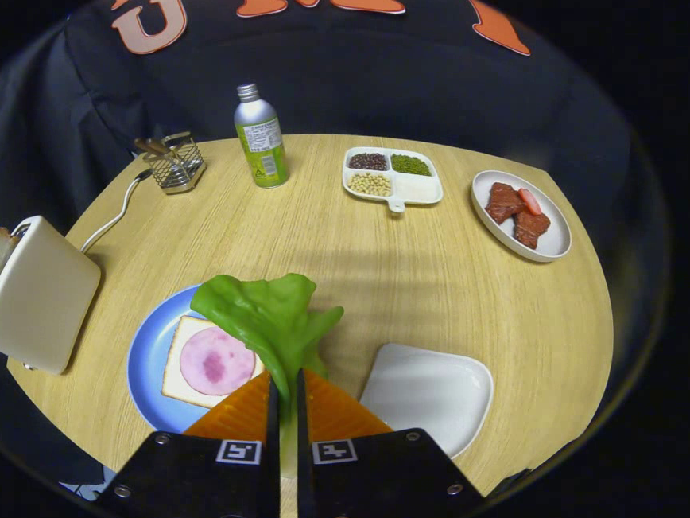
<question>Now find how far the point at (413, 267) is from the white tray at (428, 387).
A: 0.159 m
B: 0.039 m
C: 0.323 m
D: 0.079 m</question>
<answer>A</answer>
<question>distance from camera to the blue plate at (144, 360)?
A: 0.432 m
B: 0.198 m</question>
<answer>B</answer>
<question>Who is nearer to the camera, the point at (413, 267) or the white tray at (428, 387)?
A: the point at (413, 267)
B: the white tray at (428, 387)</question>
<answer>B</answer>
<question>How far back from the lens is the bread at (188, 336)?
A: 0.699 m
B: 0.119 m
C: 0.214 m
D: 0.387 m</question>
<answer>C</answer>
